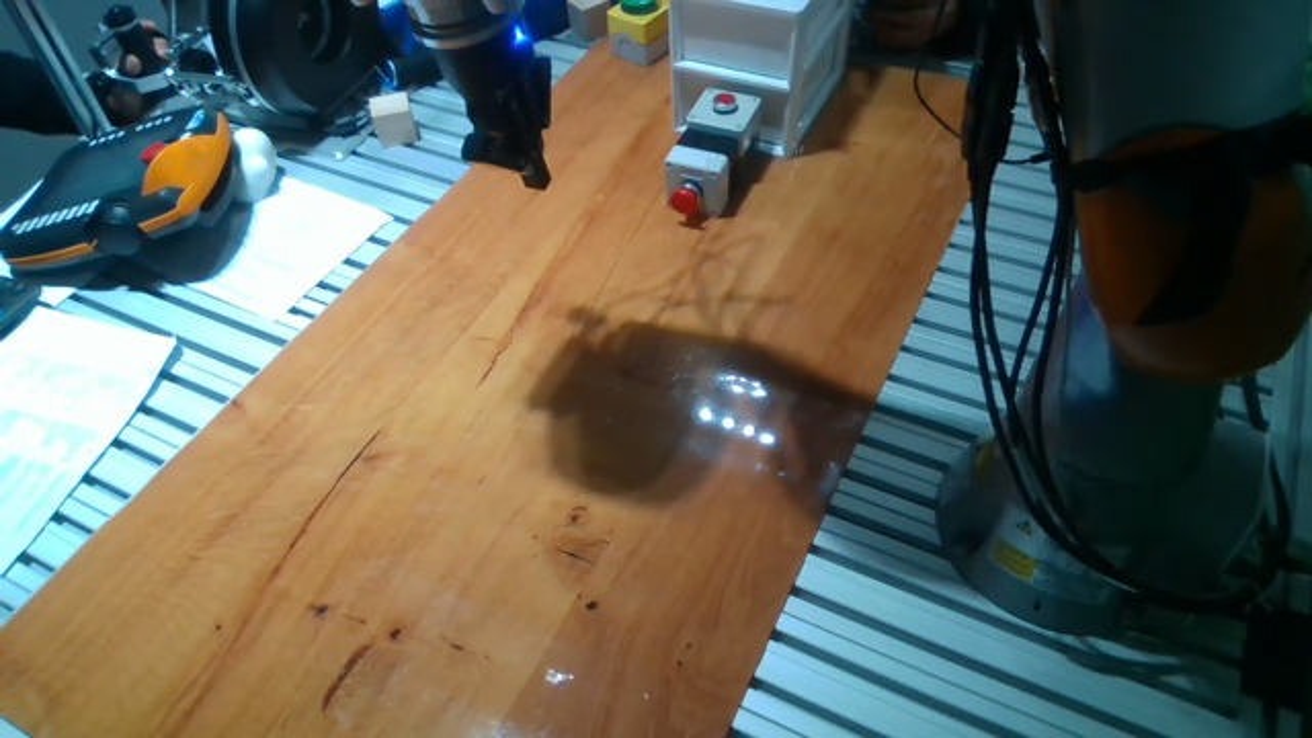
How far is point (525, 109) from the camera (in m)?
0.786
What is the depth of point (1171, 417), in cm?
55.3
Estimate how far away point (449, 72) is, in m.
0.716
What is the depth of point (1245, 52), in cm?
44.6
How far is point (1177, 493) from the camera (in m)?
0.663
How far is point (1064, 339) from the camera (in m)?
0.689
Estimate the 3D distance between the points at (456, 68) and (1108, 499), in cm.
57.2
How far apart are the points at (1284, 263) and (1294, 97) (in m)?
0.080
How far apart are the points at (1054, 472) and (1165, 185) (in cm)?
27.2
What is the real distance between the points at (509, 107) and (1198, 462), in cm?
57.2
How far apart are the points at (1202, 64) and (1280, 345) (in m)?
0.152
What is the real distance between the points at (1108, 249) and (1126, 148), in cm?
5.4
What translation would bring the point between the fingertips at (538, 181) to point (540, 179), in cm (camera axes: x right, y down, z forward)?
0.4, 0.2, -2.0
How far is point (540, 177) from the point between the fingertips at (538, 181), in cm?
2.1
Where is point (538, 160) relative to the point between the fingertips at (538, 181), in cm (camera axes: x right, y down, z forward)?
0.2, -1.4, -1.8
